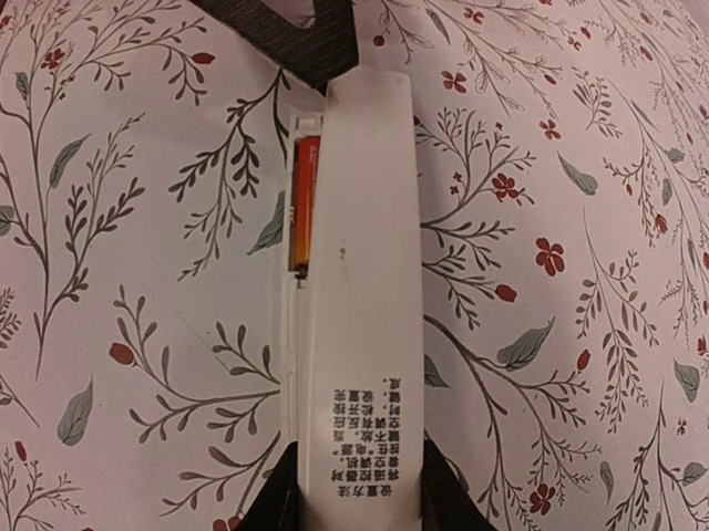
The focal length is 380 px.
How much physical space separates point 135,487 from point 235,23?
0.505 feet

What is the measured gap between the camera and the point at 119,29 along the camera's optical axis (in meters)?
0.15

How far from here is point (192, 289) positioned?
12.5 centimetres

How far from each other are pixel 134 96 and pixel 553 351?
0.699 ft

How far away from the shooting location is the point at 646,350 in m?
0.15

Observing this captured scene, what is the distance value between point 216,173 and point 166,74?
2.45 inches

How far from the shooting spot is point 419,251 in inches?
3.73

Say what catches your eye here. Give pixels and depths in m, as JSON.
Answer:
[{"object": "orange-red battery", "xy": [301, 205], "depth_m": 0.118}, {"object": "remote control", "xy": [366, 277], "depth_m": 0.089}]

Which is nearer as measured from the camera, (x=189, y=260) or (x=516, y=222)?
(x=189, y=260)

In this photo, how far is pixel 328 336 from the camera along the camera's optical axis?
0.08 meters

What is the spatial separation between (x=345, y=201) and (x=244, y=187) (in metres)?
0.06

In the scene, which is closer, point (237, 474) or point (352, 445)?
point (352, 445)

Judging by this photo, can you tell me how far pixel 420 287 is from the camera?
0.09 m

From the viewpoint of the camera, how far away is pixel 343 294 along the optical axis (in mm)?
86

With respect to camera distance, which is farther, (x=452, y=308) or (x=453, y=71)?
(x=453, y=71)

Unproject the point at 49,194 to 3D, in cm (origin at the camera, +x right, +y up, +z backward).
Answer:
(-13.2, 3.0, -12.4)

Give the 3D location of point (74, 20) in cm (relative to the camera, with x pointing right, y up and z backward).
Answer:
(-16.5, 14.2, -14.7)

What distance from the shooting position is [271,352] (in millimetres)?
124
